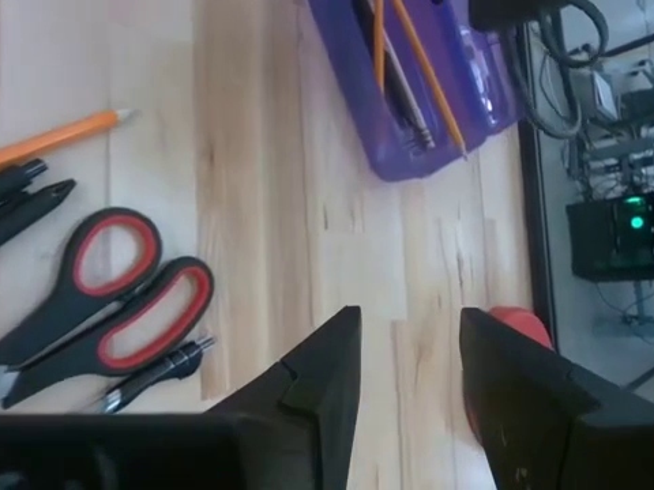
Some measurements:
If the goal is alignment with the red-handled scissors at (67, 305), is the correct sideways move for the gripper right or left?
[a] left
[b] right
[a] left
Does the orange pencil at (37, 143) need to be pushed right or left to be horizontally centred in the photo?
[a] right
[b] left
[a] right
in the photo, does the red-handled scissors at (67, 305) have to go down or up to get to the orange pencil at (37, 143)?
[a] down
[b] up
[b] up
